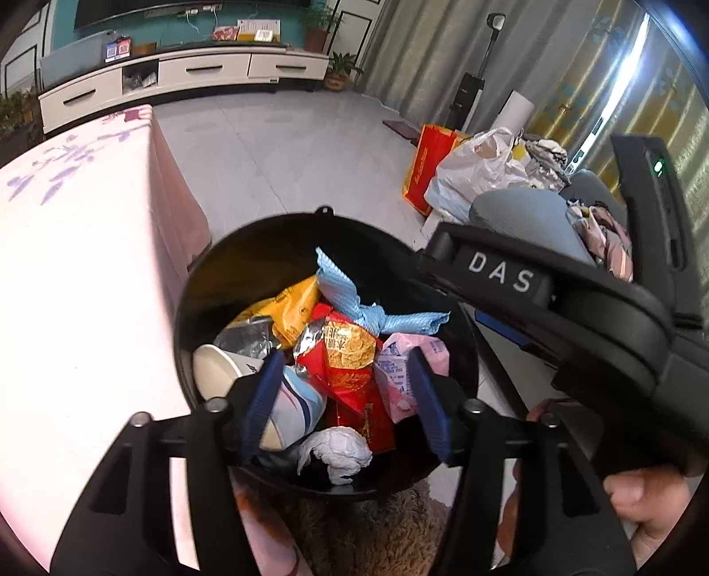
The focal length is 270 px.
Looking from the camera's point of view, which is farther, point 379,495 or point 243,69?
point 243,69

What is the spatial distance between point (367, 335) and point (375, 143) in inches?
56.33

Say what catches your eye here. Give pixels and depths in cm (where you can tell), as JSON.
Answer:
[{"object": "twisted light-blue cloth", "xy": [355, 297], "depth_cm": 23.2}, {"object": "pink plastic wrapper", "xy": [403, 368]}, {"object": "pink floral tablecloth", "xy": [75, 248]}, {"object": "round black plastic trash bin", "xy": [200, 284], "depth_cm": 16.0}, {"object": "crumpled white tissue", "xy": [339, 450], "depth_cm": 15.9}]

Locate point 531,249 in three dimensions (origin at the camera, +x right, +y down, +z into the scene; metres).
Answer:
(0.050, -0.010, 0.061)

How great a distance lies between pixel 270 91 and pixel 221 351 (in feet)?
6.578

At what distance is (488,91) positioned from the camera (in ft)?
3.992

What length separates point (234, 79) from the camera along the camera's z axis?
1.257 metres

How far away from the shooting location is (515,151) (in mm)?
840

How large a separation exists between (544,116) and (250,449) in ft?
5.960

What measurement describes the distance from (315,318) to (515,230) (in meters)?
0.452

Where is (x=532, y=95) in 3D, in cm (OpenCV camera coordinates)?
(110.2, -111.5, 101.4)

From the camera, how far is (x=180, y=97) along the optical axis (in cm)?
116.3

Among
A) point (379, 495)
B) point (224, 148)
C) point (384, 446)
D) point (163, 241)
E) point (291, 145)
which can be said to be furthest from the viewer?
point (291, 145)

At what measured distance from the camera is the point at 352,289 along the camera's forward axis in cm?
22.5

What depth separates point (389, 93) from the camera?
1.907 meters

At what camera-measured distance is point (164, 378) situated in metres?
0.126

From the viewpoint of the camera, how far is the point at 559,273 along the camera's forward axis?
5.4cm

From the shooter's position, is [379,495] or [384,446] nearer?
[379,495]
